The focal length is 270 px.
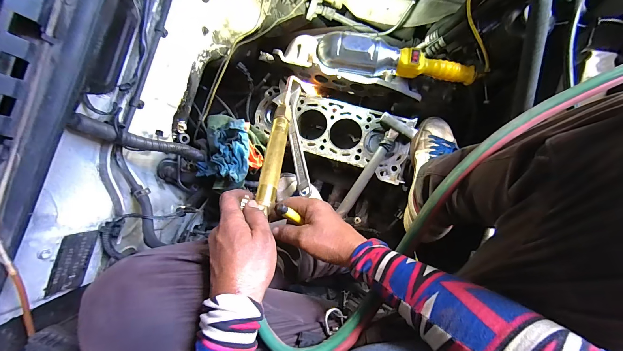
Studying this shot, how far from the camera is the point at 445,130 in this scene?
627 millimetres

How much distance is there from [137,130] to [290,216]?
36.7 cm

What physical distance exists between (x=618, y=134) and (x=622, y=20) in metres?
0.40

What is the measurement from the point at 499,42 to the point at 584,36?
0.393 ft

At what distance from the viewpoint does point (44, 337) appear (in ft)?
1.09

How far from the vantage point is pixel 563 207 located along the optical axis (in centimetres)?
20.5

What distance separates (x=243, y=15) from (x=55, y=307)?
72.0 centimetres

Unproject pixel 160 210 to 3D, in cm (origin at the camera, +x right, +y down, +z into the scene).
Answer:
(-31.2, 7.2, 56.2)

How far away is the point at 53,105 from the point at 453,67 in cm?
61.7

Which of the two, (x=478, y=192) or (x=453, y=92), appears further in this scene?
(x=453, y=92)

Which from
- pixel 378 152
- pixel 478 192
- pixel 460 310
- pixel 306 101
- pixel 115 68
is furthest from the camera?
pixel 306 101

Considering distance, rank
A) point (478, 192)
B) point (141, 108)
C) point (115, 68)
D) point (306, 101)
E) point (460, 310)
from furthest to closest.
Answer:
point (306, 101) → point (141, 108) → point (115, 68) → point (478, 192) → point (460, 310)

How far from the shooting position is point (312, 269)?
0.51 metres

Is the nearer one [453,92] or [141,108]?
[141,108]

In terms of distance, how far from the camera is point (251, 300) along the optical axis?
0.849 ft

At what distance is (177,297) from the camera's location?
0.29 metres

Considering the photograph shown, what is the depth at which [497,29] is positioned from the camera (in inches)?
20.27

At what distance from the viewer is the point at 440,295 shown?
0.25 meters

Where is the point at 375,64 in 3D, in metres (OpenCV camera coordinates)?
(0.124, -0.217, 0.530)

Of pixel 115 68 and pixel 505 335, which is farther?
pixel 115 68

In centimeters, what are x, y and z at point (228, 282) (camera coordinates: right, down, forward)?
(-7.9, 10.2, 26.1)

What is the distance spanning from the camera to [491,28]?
1.723ft

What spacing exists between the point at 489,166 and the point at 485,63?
0.34 meters
